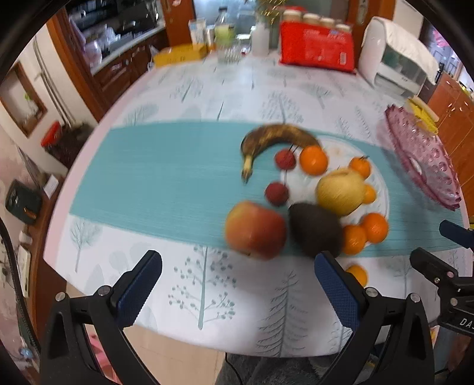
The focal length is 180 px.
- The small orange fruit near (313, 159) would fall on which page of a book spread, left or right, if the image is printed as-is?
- Right.
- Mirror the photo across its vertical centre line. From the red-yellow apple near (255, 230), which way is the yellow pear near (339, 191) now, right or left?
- Left.
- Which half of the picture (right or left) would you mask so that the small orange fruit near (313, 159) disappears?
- Right.
